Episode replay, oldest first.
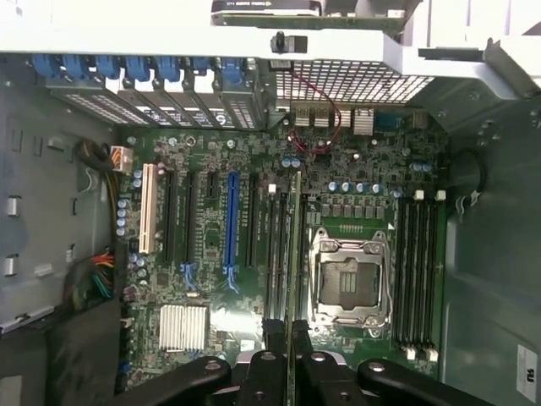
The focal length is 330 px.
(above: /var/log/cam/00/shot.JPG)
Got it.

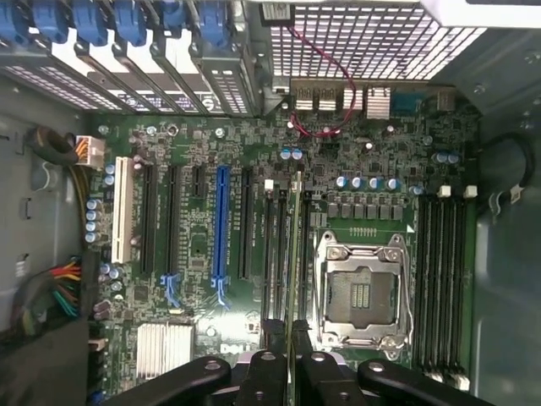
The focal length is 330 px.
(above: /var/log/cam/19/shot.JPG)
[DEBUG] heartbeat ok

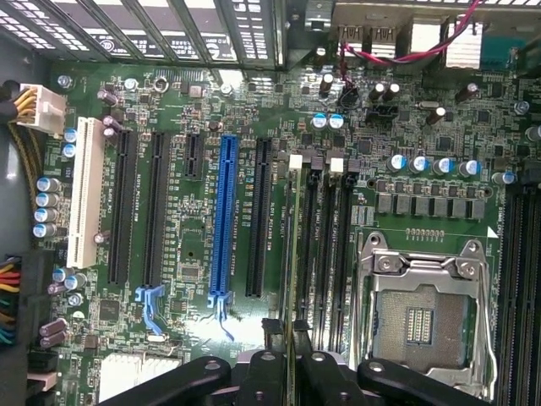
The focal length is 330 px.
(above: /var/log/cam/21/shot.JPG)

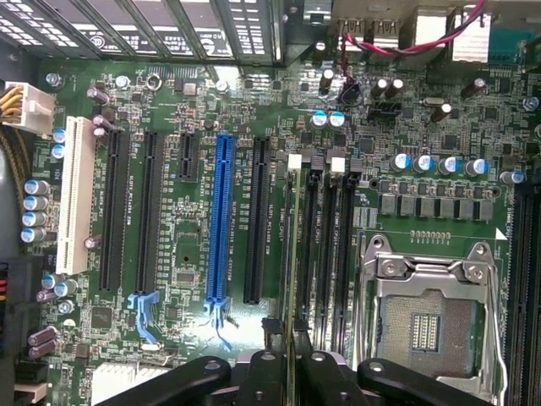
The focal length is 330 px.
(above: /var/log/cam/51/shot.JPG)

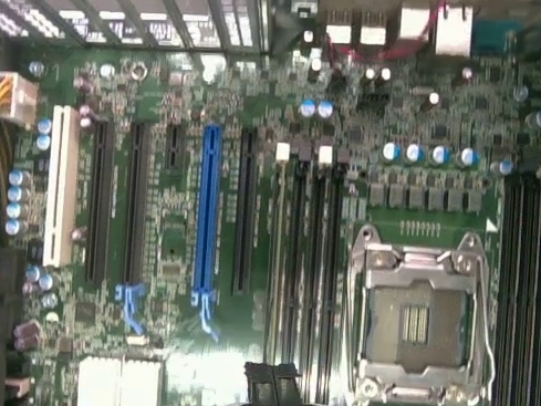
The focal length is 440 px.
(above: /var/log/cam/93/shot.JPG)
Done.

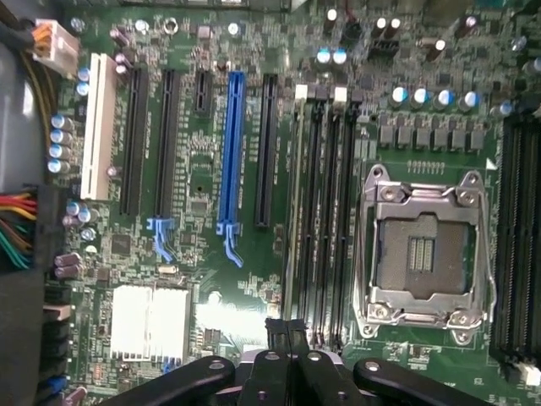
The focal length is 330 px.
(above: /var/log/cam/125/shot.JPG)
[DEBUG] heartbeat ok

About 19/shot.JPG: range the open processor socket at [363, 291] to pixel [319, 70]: 17 cm
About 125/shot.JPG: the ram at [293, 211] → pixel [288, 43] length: 10 cm
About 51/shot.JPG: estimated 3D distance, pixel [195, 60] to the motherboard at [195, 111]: 3 cm
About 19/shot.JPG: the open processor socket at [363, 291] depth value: 27 cm
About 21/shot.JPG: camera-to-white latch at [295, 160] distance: 18 cm
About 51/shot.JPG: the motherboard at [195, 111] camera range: 19 cm
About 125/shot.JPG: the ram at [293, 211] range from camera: 20 cm
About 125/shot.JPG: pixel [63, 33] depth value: 19 cm
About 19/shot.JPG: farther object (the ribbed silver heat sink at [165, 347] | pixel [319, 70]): the ribbed silver heat sink at [165, 347]
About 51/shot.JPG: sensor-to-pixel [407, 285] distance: 17 cm
